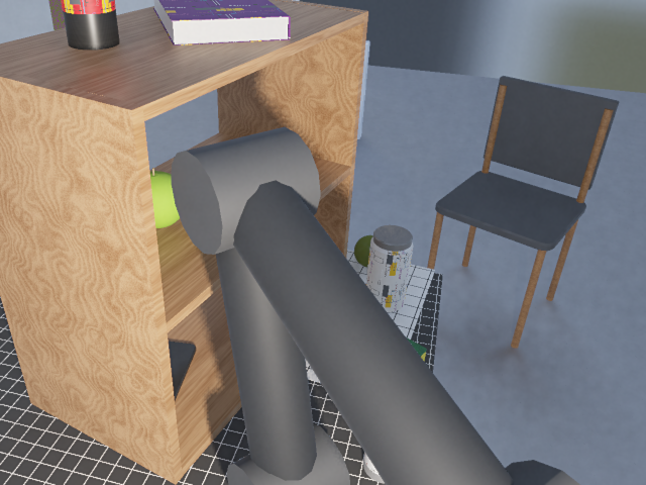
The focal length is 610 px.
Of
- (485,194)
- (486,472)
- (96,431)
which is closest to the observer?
(486,472)

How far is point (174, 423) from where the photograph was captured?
76.6cm

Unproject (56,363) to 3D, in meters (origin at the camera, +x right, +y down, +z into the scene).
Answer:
(-0.368, 0.166, 0.822)

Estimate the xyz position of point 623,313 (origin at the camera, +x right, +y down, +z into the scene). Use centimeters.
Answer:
(121.3, 28.8, 252.8)

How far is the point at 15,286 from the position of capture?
2.554ft

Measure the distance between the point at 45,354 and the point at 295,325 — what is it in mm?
501

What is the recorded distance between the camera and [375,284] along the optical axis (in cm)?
113.0

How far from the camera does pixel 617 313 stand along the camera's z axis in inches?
99.45

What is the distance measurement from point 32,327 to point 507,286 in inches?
86.01

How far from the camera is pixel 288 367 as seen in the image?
620 millimetres

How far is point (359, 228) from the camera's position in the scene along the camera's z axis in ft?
9.81

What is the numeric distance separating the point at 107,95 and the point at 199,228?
155mm

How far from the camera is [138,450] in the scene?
2.697 ft

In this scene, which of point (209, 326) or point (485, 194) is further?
point (485, 194)

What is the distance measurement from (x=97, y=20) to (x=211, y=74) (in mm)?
166

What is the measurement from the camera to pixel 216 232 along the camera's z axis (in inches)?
21.12

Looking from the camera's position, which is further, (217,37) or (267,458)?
(217,37)
